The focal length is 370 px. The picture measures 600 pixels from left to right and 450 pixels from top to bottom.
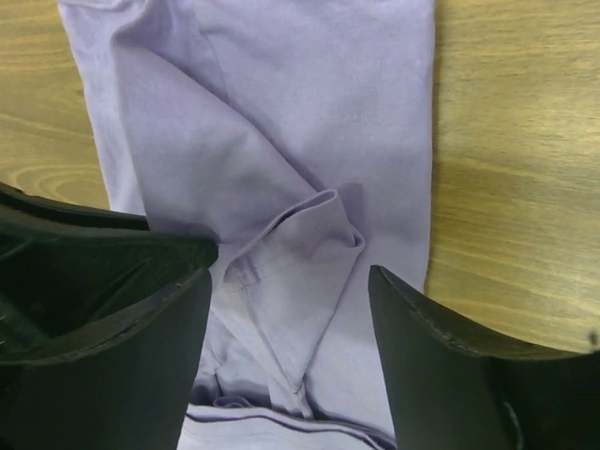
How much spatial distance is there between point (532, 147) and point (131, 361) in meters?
0.151

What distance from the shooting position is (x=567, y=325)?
6.04 inches

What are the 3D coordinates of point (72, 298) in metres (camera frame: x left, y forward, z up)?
(0.088, 0.141, -0.027)

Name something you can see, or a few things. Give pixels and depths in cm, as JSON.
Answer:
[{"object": "tucked-in sleeve", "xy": [300, 248], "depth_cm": 17.4}]

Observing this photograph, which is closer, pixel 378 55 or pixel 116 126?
pixel 378 55

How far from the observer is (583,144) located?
0.435 ft

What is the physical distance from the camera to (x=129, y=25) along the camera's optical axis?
170 mm

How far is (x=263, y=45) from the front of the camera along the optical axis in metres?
0.177

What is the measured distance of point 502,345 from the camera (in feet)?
0.229

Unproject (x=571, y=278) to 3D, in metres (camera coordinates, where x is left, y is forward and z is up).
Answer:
(-0.108, 0.147, -0.021)

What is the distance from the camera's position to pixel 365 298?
7.29 inches

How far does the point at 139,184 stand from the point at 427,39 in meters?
0.136

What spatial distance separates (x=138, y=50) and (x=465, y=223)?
0.162 m

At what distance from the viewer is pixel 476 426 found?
61 mm

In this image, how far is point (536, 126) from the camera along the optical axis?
0.137m

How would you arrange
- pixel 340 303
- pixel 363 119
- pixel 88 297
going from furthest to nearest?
1. pixel 340 303
2. pixel 363 119
3. pixel 88 297

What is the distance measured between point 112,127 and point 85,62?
0.134 ft

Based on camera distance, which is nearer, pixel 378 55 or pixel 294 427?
pixel 378 55
